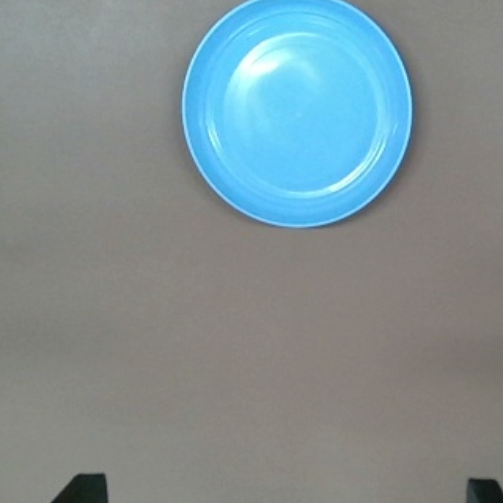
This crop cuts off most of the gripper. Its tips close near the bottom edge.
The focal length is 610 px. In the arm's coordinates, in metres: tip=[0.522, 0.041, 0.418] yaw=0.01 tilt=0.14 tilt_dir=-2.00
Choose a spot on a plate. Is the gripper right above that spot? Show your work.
Plate: at (294, 96)
Going straight down, the gripper lands at: (342, 224)
Gap right in the image ≈ -0.041 m
Gap up in the image ≈ 0.115 m
Image right, in the arm's axes = (cos(yaw), sin(yaw)) = (cos(0.01), sin(0.01)) = (1.000, 0.010)
Image up, in the arm's axes = (-sin(yaw), cos(yaw)) = (-0.010, 1.000)
Move = gap right × image right + gap up × image up = -0.041 × (1.000, 0.010) + 0.115 × (-0.010, 1.000) = (-0.042, 0.115) m
Goal = tip + move = (0.522, 0.041) + (-0.042, 0.115) = (0.480, 0.156) m
Length of the move = √((-0.042)² + 0.115²) = 0.122 m
Lined up (within 0.02 m)? 0.122 ≥ 0.02, so no
